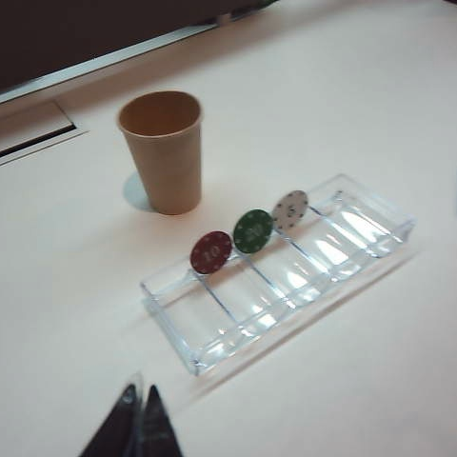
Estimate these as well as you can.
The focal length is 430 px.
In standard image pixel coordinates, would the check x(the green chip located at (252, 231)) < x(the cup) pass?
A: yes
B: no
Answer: B
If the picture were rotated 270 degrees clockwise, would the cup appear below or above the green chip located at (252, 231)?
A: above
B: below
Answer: B
